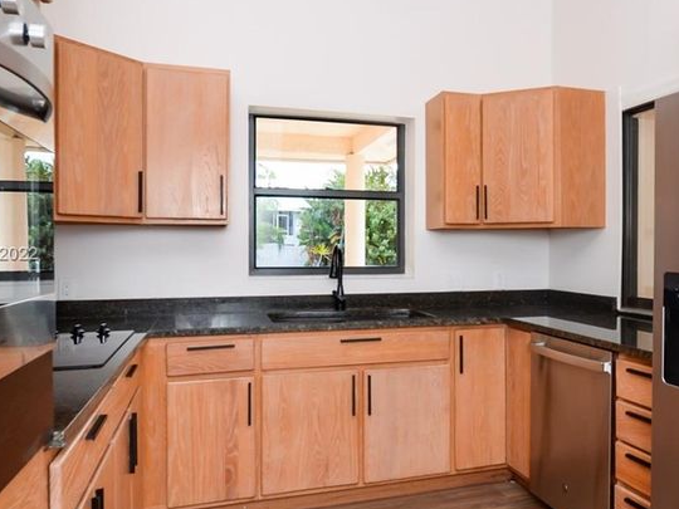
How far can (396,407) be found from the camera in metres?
3.21

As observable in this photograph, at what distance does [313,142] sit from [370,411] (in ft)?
5.37

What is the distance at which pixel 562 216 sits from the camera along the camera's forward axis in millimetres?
3427

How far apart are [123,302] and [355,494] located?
5.10ft

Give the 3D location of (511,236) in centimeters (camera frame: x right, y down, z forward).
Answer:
(113, -11, 401)

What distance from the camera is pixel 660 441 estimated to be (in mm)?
1855

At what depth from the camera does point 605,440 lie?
2462 millimetres

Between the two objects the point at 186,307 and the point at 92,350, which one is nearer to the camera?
the point at 92,350

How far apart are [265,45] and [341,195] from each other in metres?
0.94

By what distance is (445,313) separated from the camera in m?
3.61

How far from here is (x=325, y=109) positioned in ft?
12.3

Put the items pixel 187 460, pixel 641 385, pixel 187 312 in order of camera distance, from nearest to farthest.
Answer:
1. pixel 641 385
2. pixel 187 460
3. pixel 187 312

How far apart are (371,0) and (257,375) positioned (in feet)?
7.47

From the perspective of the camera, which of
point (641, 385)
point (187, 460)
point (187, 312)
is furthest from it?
point (187, 312)

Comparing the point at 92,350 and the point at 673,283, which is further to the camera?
the point at 92,350

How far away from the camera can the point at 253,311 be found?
12.0 feet

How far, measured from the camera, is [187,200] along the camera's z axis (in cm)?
331

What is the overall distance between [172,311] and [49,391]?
2.35 meters

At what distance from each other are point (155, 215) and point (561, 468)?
2272mm

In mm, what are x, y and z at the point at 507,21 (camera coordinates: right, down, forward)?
(1096, -1504, 3999)

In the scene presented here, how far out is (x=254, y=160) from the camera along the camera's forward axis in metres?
3.78

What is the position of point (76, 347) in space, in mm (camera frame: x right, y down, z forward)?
(-940, 343, 2543)

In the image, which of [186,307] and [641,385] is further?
[186,307]
